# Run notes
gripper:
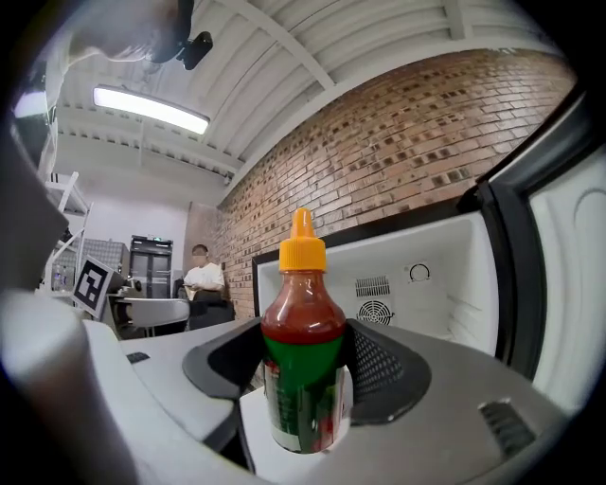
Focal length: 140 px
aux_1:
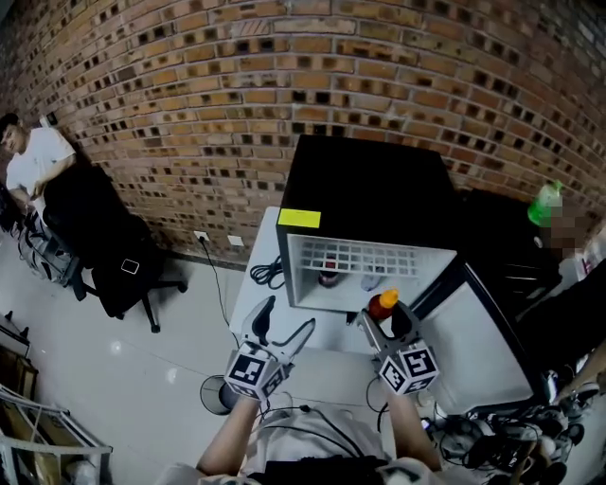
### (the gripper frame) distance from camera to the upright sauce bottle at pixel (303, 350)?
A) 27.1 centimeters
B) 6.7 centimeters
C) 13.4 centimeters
B

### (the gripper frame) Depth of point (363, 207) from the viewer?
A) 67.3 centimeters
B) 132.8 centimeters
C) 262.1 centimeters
A

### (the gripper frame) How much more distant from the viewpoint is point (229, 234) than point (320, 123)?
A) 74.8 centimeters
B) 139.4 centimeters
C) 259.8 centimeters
A

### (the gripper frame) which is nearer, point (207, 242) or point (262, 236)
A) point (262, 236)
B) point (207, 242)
A

